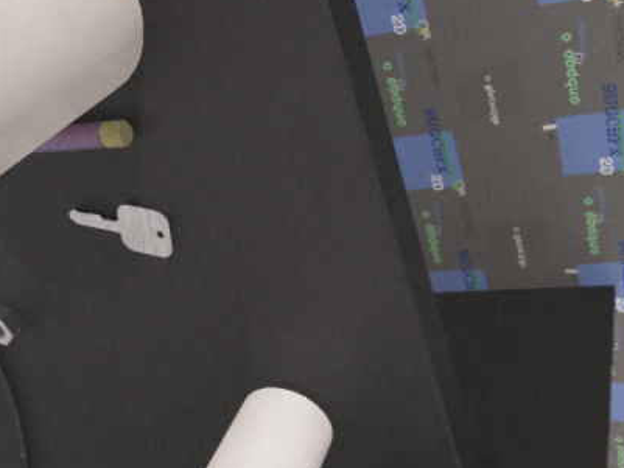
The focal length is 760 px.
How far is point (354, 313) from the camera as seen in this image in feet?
1.152

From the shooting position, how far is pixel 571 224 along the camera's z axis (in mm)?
1203

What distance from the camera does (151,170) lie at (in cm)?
34.5

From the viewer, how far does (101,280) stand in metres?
0.398

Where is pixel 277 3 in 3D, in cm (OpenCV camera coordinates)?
(-1.2, -8.3, 28.0)

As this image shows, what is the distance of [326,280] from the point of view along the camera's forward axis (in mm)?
346

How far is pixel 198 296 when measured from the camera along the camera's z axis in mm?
380

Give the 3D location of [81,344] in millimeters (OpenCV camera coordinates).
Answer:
(-127, 62, 433)

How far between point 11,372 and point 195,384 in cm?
12.8

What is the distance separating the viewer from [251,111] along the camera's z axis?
309 mm

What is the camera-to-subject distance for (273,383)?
0.398 meters
